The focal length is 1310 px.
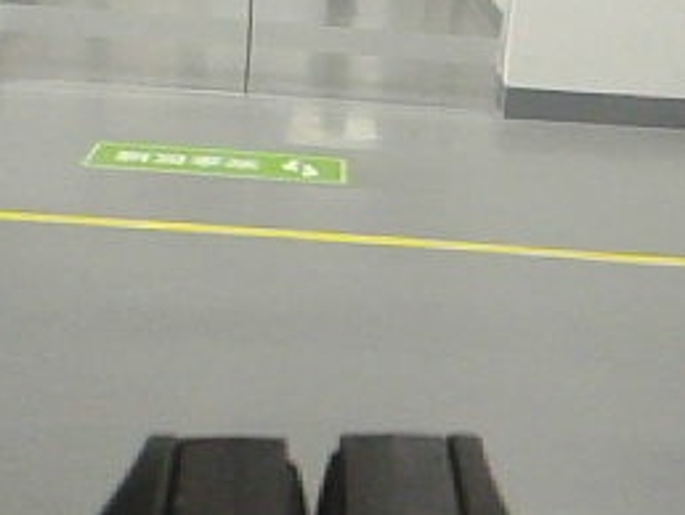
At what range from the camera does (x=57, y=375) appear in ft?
7.704

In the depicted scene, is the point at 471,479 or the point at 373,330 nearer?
the point at 471,479

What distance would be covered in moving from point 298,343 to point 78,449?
1.935 feet

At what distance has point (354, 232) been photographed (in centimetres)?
324.5

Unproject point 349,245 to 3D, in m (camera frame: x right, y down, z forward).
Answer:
(0.018, -0.029, 3.153)

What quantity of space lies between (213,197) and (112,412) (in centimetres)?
127.6

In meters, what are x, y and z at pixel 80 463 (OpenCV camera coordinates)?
(-0.406, 0.319, 2.059)

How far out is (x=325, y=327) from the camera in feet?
8.737

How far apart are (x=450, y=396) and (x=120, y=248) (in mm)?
978

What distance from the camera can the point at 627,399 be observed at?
2.452 m

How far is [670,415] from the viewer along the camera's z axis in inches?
94.60

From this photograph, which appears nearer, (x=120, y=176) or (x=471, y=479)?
(x=471, y=479)

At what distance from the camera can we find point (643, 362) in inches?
103.28

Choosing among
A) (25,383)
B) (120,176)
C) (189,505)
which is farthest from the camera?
(120,176)

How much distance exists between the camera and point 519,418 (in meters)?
2.343

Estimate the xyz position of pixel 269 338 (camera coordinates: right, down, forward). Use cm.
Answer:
(-14.2, 15.8, 258.0)

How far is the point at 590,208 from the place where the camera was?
3.602 m

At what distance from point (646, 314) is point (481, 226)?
2.019 ft

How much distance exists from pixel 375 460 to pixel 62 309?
2606 millimetres

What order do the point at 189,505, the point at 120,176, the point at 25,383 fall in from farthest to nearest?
the point at 120,176 → the point at 25,383 → the point at 189,505

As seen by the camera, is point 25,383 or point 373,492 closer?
point 373,492

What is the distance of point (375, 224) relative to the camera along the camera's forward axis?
3329 millimetres
